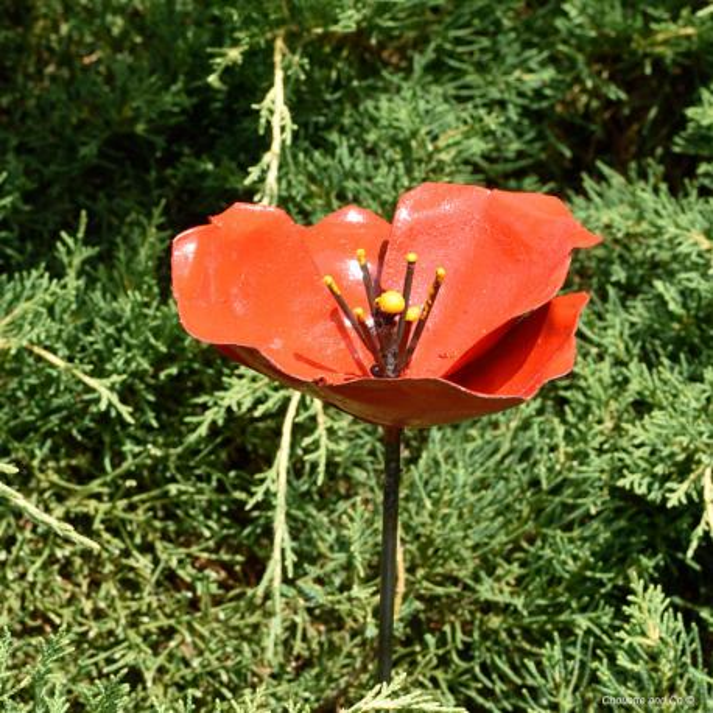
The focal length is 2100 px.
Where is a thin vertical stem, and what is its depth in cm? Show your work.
Location: (389, 554)
Endpoints: (383, 682), (393, 430)
Size in the image = √((393 − 383)² + (682 − 430)²) = 252 px
Physical size ≈ 7.5 cm
Distance from the camera = focal length × physical size ÷ size in the image = 2100 × 7.5 ÷ 252 = 62.5 cm
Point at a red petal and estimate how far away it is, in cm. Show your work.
Location: (466, 386)
Endpoints: (245, 365), (572, 352)
Size in the image = √((572 − 245)² + (365 − 352)²) = 327 px
Physical size ≈ 9.3 cm
Distance from the camera = focal length × physical size ÷ size in the image = 2100 × 9.3 ÷ 327 = 59.7 cm
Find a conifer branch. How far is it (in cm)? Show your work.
Location: (280, 526)
Endpoints: (271, 657), (296, 393)
Size in the image = √((296 − 271)² + (657 − 393)²) = 265 px
Physical size ≈ 9.1 cm
Distance from the camera = focal length × physical size ÷ size in the image = 2100 × 9.1 ÷ 265 = 72.1 cm
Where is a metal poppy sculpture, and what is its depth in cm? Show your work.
Location: (393, 310)
Endpoints: (178, 305), (575, 315)
Size in the image = √((575 − 178)² + (315 − 305)²) = 397 px
Physical size ≈ 12.1 cm
Distance from the camera = focal length × physical size ÷ size in the image = 2100 × 12.1 ÷ 397 = 64.0 cm
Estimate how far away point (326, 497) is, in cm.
80.4
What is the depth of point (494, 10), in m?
0.884
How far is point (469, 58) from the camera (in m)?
0.889
